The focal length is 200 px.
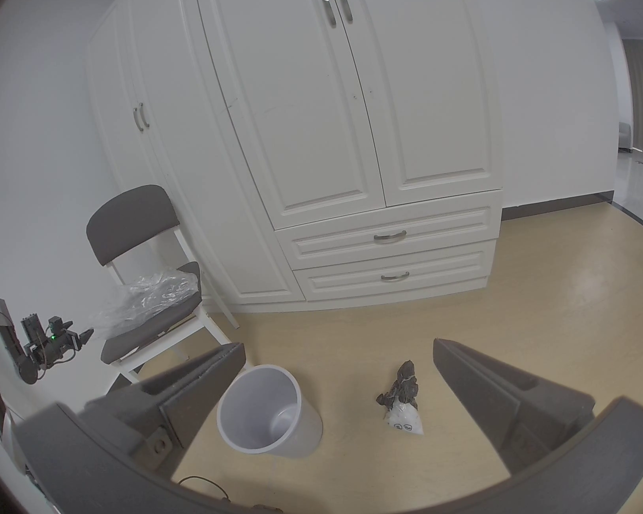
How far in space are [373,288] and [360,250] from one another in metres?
0.196

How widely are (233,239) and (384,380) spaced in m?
0.760

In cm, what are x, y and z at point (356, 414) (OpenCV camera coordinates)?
(9.8, 48.2, 53.6)

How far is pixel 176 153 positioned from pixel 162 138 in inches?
3.71

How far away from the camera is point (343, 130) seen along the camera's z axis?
50.5cm

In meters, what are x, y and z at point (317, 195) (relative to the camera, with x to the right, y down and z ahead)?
(-0.012, -0.194, 0.632)

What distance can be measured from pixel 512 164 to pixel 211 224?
5.348 ft

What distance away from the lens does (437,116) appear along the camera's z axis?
43.0 centimetres

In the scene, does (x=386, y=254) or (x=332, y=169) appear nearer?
(x=332, y=169)

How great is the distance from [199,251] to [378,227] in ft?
2.586

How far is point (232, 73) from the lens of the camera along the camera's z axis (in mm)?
442

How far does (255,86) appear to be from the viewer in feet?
1.515

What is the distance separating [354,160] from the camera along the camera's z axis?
550 mm

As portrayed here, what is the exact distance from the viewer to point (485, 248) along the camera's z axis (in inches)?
24.34

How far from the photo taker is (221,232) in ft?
2.583

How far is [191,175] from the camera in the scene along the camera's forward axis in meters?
0.660

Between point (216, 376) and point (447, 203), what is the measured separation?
27.04 inches

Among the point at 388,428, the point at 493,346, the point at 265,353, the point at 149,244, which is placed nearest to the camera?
the point at 388,428

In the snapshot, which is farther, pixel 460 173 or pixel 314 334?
pixel 314 334

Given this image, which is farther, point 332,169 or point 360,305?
point 360,305

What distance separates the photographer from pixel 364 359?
68.9 centimetres

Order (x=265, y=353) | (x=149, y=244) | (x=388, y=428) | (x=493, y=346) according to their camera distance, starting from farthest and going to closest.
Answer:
1. (x=149, y=244)
2. (x=265, y=353)
3. (x=493, y=346)
4. (x=388, y=428)

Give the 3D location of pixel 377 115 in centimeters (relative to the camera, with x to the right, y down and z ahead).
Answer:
(14.8, -38.1, 46.4)
